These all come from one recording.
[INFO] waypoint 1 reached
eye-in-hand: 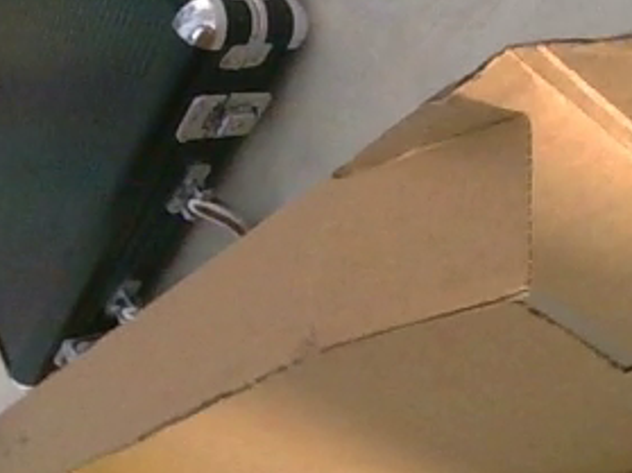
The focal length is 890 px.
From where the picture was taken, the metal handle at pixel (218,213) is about 419mm away.
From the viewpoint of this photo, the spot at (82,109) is 412mm away.
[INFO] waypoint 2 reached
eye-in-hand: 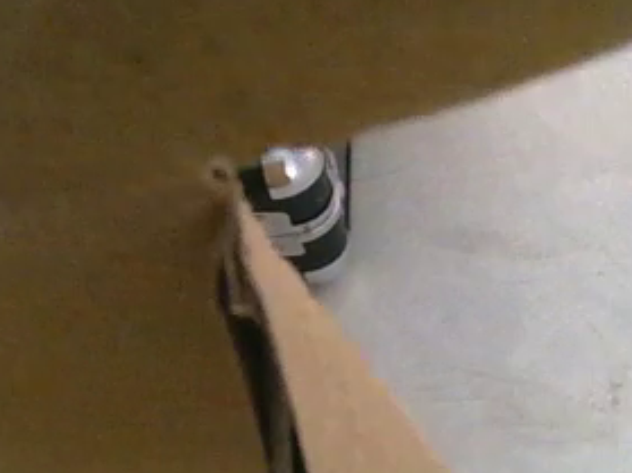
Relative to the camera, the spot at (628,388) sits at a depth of 254mm.
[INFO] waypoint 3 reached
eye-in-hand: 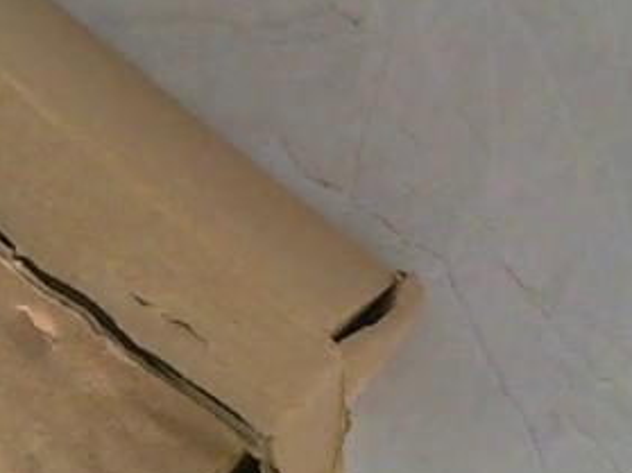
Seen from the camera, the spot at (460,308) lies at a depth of 281mm.
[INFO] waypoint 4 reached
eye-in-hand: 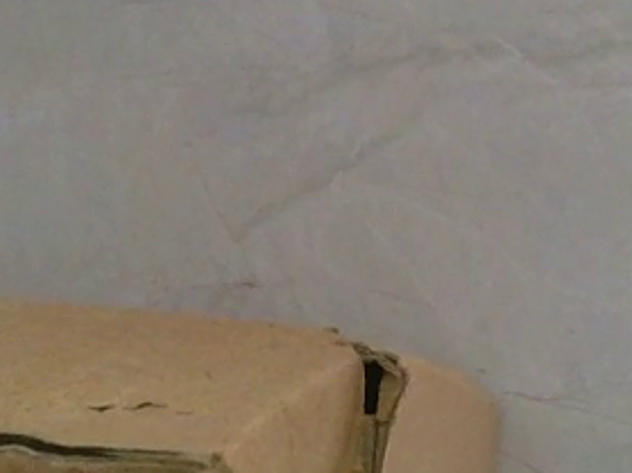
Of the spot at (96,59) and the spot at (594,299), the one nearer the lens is the spot at (594,299).
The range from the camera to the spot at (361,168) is 295mm.
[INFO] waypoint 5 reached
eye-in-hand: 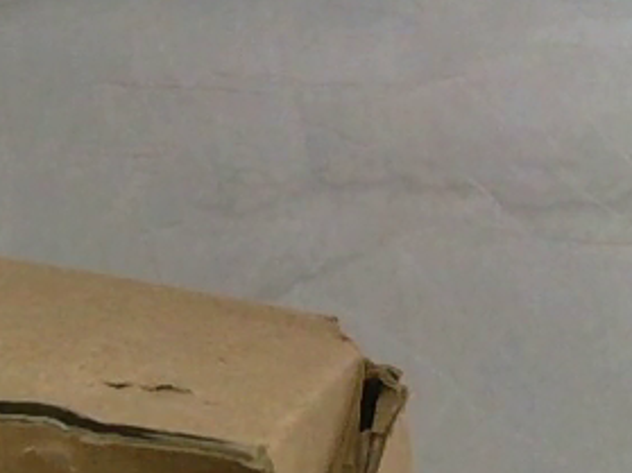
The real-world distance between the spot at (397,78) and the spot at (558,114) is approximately 57mm.
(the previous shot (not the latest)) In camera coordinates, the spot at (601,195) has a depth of 269mm.
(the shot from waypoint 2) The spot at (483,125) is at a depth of 336mm.
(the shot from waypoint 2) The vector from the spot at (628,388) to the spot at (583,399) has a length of 13mm.
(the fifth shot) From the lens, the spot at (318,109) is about 320mm away.
